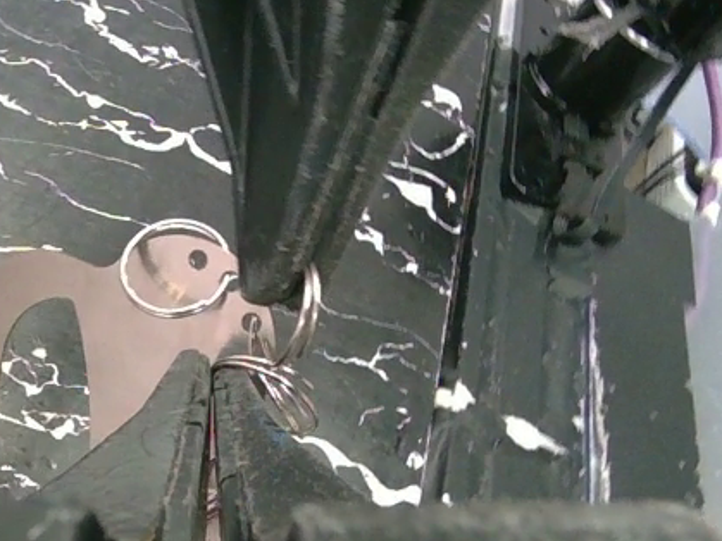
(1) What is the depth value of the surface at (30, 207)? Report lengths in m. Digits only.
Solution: 0.264
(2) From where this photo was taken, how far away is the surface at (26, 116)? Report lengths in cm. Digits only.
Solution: 28.7
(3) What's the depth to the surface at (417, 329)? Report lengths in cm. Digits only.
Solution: 32.1
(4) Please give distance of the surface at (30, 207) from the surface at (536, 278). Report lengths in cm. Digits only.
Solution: 23.6
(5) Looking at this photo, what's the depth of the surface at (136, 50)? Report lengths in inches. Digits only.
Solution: 13.2
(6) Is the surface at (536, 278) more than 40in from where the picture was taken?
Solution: no
